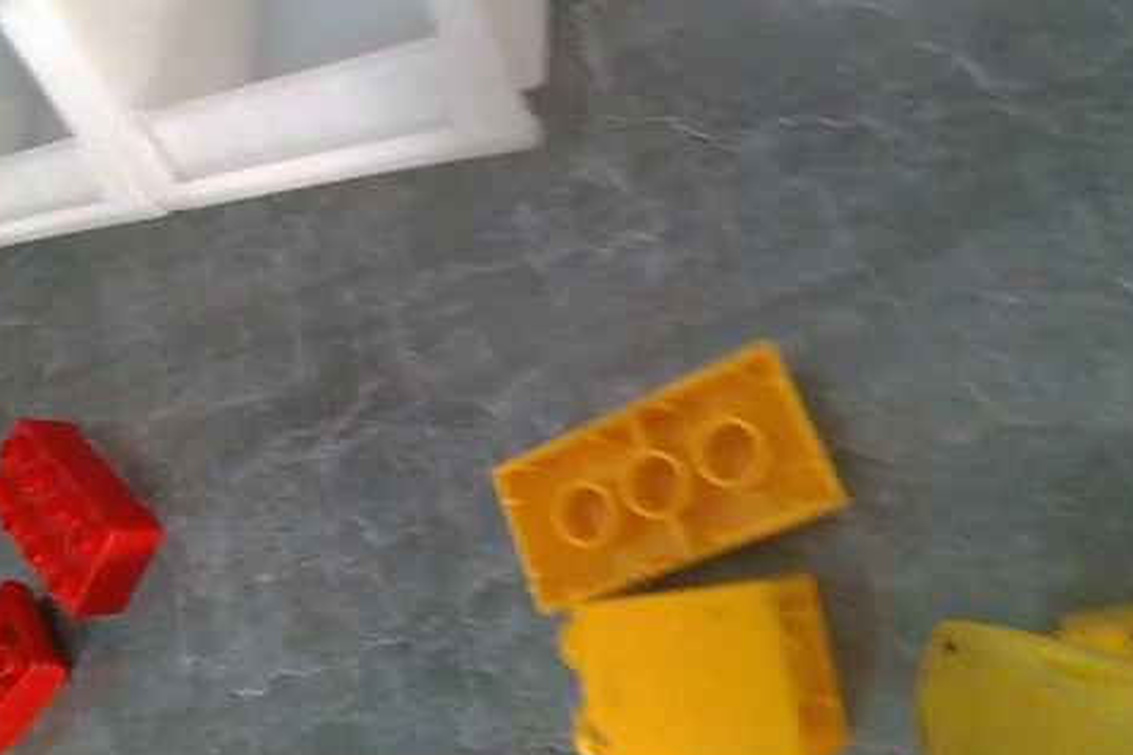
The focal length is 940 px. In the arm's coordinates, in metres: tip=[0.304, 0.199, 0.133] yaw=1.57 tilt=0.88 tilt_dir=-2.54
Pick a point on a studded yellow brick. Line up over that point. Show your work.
Studded yellow brick: pixel (672, 476)
Where the gripper would land: (727, 613)
Gap right in the picture ≈ -0.013 m
Gap up in the picture ≈ 0.025 m
Picture right, in the arm's axes = (cos(yaw), sin(yaw)) = (cos(1.57), sin(1.57)) = (0.001, 1.000)
Picture up, in the arm's axes = (-sin(yaw), cos(yaw)) = (-1.000, 0.001)
Move = gap right * picture right + gap up * picture up = -0.013 * (0.001, 1.000) + 0.025 * (-1.000, 0.001) = (-0.025, -0.013) m
New position = tip + move = (0.304, 0.199) + (-0.025, -0.013) = (0.279, 0.186) m
Length of the move = sqrt((-0.025)^2 + (-0.013)^2) = 0.028 m
Lined up before the move (within 0.02 m)? 0.028 >= 0.02, so no
